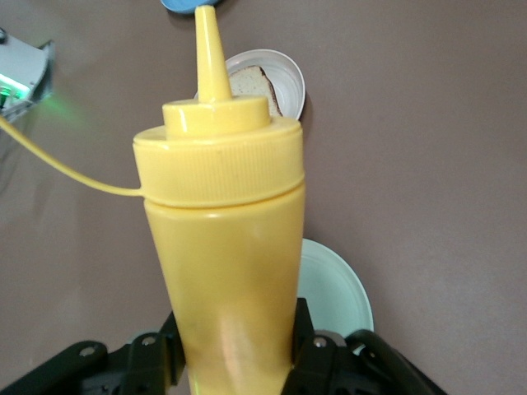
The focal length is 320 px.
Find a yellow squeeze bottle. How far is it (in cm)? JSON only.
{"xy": [220, 169], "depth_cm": 9.1}
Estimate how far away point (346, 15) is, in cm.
49.5
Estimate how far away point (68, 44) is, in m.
0.804
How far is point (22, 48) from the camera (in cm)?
76.2
